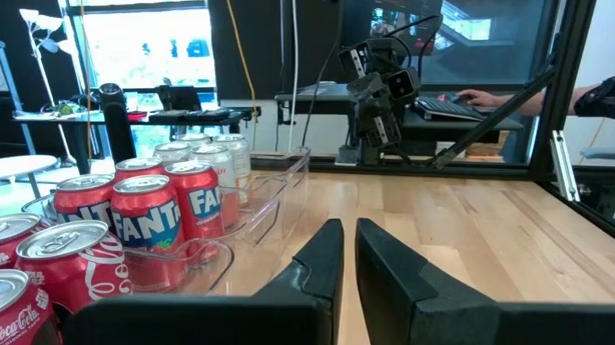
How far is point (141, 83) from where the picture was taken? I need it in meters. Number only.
3.40
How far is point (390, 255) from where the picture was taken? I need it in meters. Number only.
0.08
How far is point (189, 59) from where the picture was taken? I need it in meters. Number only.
3.26
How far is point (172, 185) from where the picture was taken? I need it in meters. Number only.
0.37
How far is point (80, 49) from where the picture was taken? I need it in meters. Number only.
3.45
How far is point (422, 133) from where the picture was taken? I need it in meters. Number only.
1.04
